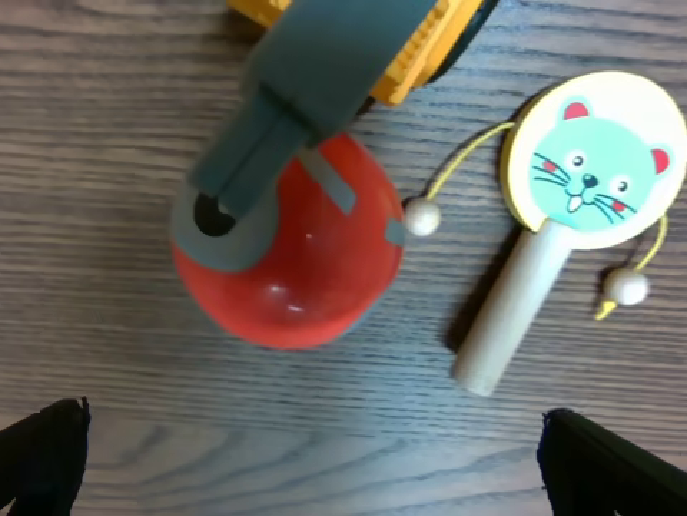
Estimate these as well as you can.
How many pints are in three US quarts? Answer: There are six US pints in three US quarts.
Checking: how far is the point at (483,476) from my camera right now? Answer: 182 mm.
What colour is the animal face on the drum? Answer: Light teal
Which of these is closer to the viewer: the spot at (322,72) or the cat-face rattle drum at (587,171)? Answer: The spot at (322,72).
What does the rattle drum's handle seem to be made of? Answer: Pale wood
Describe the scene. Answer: A red rounded toy with grey patches and a hand-held rattle drum with an animal face lie on a wood-grain surface. A yellow and grey toy vehicle is partly in view at the top, with its grey arm over the red toy. Two black gripper fingers show at the lower corners.
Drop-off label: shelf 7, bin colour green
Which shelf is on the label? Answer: The label says shelf 7.
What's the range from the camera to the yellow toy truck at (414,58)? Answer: 92 mm.
